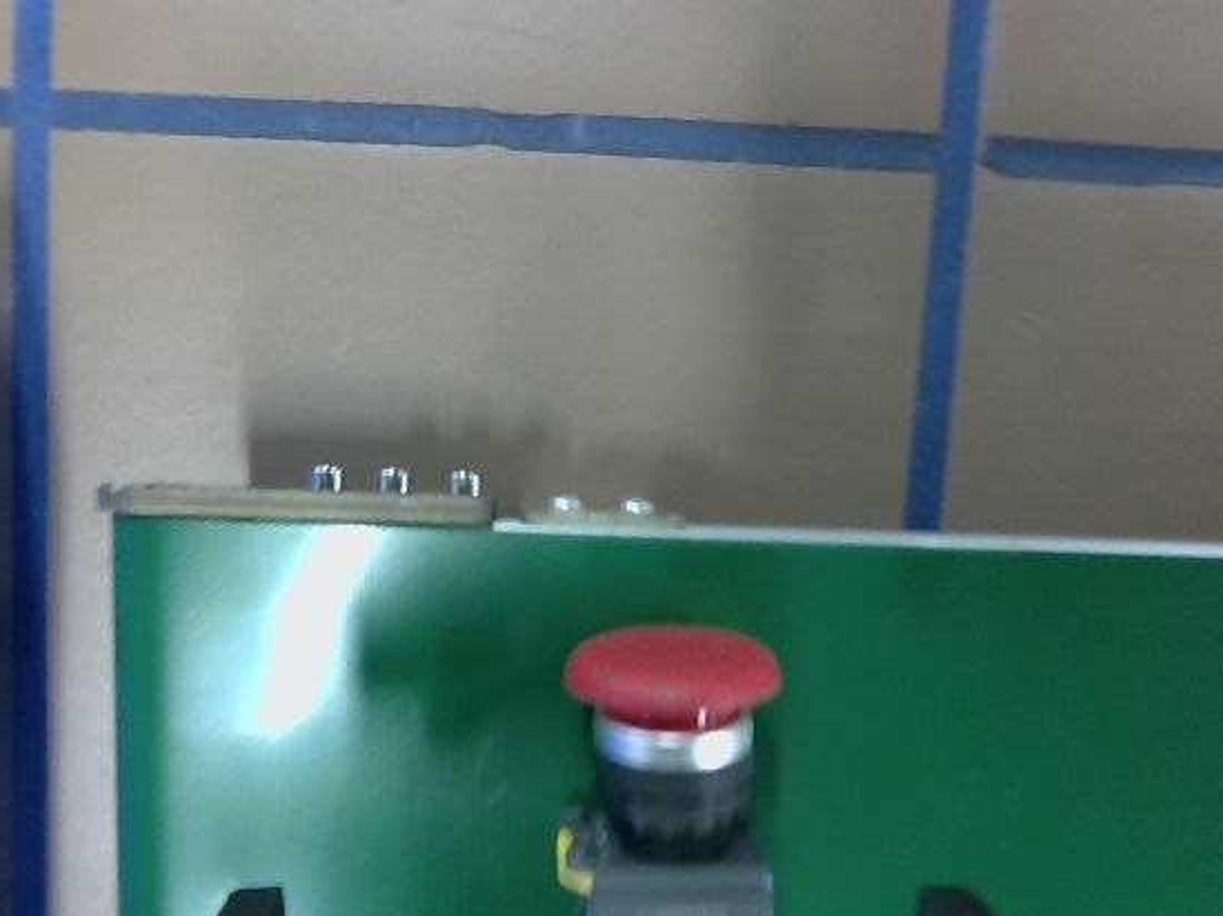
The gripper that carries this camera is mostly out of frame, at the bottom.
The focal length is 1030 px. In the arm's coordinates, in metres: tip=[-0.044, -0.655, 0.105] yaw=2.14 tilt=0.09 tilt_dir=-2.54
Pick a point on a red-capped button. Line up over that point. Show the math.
Red-capped button: pixel (650, 676)
Where the gripper would land: (593, 805)
Error right in the picture ≈ 0.012 m
Error up in the picture ≈ 0.028 m
Picture right, in the arm's axes = (cos(yaw), sin(yaw)) = (cos(2.14), sin(2.14)) = (-0.539, 0.842)
Picture up, in the arm's axes = (-sin(yaw), cos(yaw)) = (-0.842, -0.539)
Move = error right × picture right + error up × picture up = 0.012 × (-0.539, 0.842) + 0.028 × (-0.842, -0.539) = (-0.030, -0.005) m
Goal = tip + move = (-0.044, -0.655) + (-0.030, -0.005) = (-0.074, -0.660) m
Distance to move = √((-0.030)² + (-0.005)²) = 0.030 m
Lined up to begin with (within 0.02 m)? 0.030 ≥ 0.02, so no
